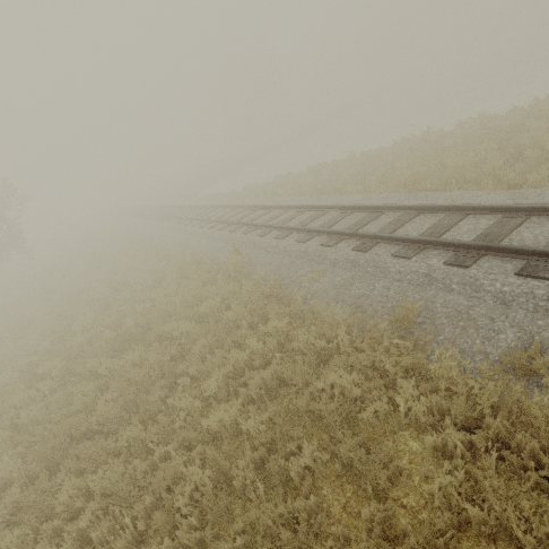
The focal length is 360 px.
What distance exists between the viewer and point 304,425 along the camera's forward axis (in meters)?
5.30

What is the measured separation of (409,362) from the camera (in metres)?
5.09

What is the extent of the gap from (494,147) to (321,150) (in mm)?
23082

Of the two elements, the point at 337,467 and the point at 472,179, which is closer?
the point at 337,467

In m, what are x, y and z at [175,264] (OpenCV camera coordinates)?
(-3.72, -0.34, 13.76)

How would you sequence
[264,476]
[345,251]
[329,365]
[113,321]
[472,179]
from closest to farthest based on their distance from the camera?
[264,476] < [329,365] < [345,251] < [472,179] < [113,321]

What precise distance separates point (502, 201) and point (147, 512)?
348 inches

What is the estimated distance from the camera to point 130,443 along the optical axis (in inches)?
253

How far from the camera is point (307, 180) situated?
19349 millimetres

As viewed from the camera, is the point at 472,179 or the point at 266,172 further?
the point at 266,172

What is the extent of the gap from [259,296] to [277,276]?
30.0 inches

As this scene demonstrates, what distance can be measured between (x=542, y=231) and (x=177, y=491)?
7171 millimetres

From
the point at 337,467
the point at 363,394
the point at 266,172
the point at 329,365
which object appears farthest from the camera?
the point at 266,172

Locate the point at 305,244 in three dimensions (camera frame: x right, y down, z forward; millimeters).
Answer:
(880, -823, 10157)

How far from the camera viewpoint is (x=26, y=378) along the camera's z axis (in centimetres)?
1004

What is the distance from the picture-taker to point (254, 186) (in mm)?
23736

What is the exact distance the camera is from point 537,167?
376 inches

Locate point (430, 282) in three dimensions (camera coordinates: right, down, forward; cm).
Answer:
(277, 16, 634)

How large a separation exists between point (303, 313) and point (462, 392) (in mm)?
3861

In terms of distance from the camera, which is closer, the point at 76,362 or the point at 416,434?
the point at 416,434

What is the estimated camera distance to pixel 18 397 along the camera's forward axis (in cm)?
860
